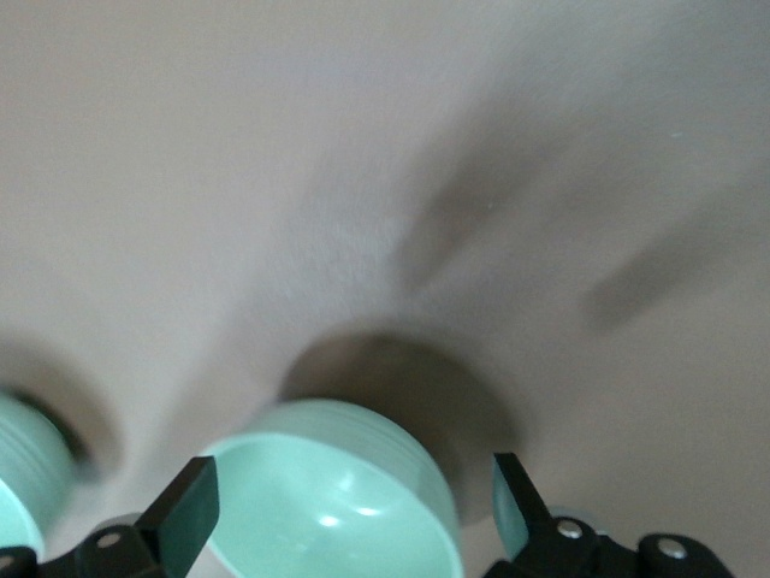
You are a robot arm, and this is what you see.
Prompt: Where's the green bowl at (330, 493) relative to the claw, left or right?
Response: Left.

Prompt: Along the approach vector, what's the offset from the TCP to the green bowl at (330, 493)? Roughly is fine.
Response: 0.09 metres.

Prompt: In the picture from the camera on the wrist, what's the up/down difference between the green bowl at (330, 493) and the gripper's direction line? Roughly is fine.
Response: 0.06 metres down.

